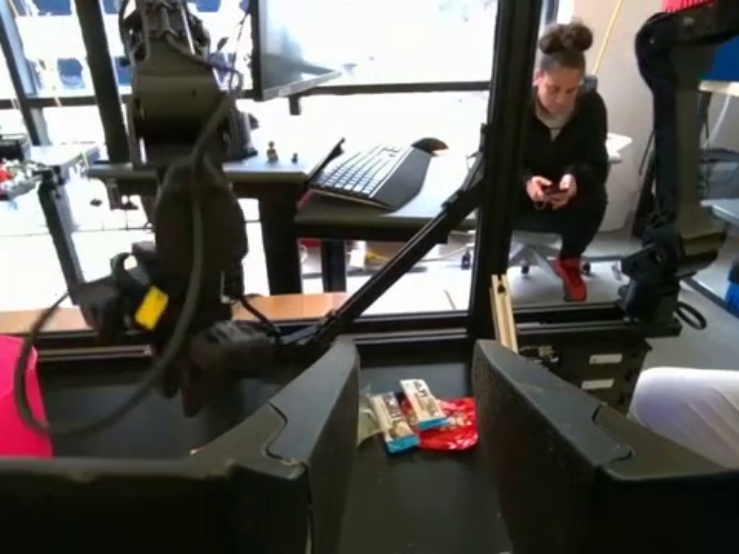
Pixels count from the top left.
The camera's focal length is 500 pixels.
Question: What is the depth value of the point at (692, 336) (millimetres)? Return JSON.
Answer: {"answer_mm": 2197}

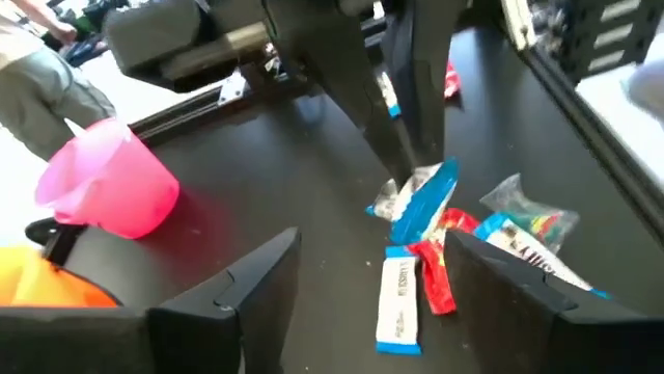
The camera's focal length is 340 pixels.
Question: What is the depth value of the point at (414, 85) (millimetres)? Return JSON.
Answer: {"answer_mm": 132}

